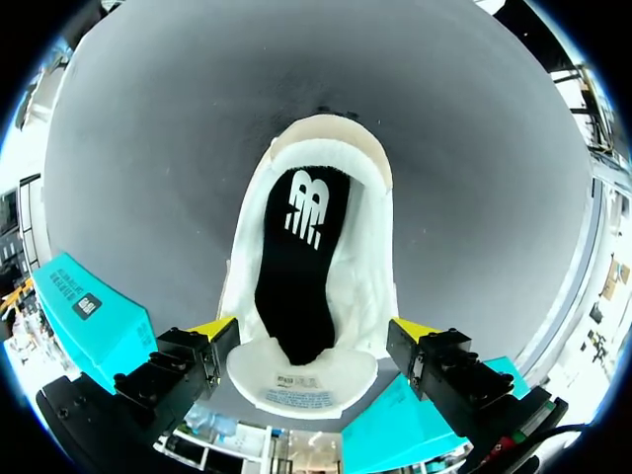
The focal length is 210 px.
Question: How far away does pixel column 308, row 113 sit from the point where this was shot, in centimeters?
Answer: 16.2 centimeters

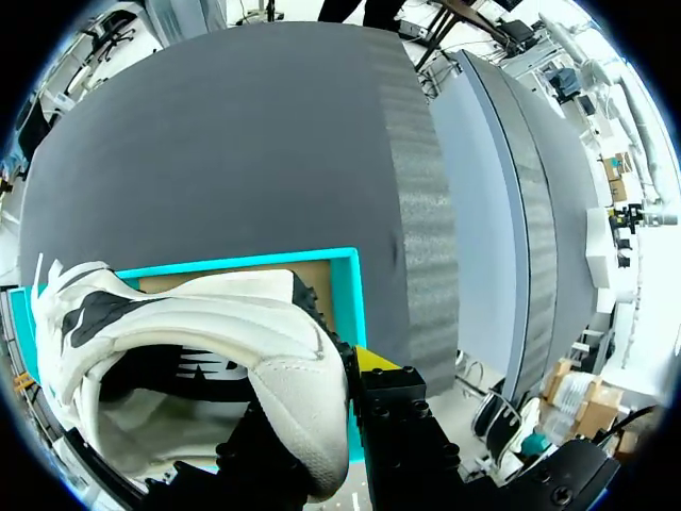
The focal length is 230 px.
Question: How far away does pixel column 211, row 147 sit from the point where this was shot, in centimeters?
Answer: 31.5 centimeters

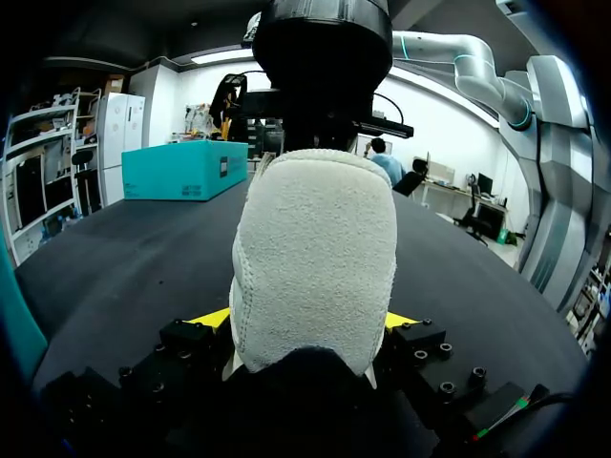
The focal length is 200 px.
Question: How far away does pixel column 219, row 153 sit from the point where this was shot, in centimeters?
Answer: 44.9 centimeters

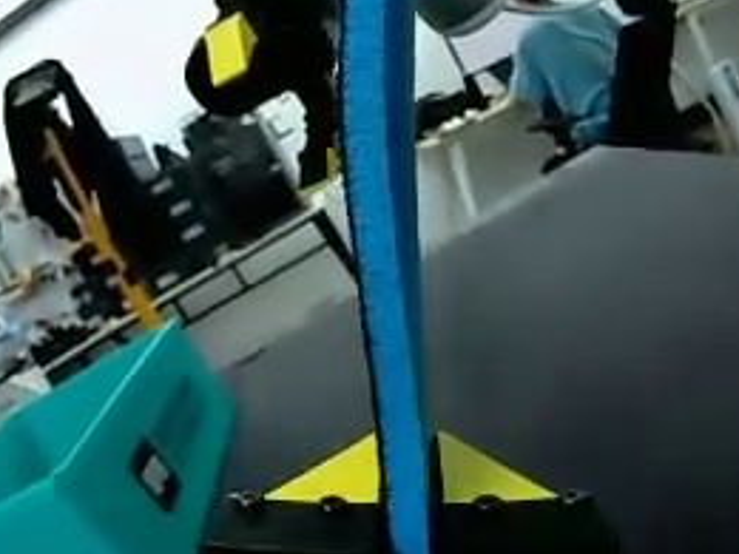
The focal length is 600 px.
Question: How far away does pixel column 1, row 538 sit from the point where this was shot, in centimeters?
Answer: 35.5 centimeters

